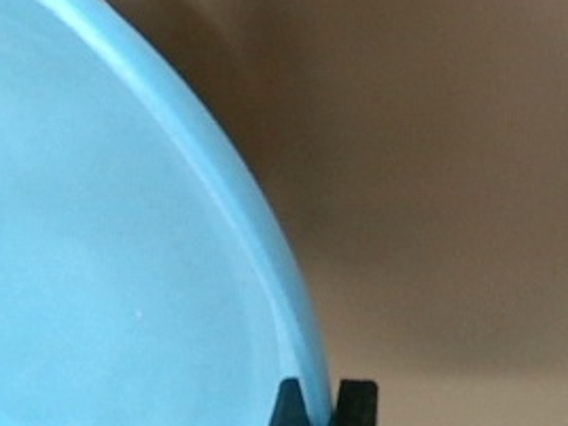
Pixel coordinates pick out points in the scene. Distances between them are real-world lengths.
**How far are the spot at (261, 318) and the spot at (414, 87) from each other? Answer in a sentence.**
As the crow flies, the spot at (261, 318) to the spot at (414, 87) is 13.1 centimeters.

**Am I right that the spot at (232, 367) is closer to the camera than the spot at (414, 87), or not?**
yes

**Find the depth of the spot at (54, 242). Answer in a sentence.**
In this image, the depth of the spot at (54, 242) is roughly 20.1 centimeters.

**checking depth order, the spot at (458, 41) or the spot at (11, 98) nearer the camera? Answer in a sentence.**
Between the spot at (11, 98) and the spot at (458, 41), the nearer to the camera turns out to be the spot at (11, 98).

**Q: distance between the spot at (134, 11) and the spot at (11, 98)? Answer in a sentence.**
Taking depth into account, the spot at (134, 11) and the spot at (11, 98) are 14.3 centimeters apart.

